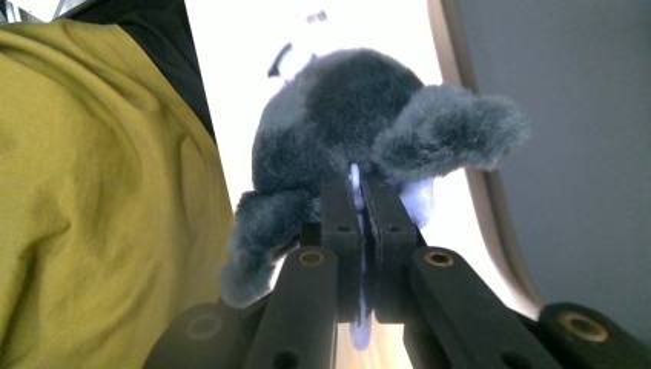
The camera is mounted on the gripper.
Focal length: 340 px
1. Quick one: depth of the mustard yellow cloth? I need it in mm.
255
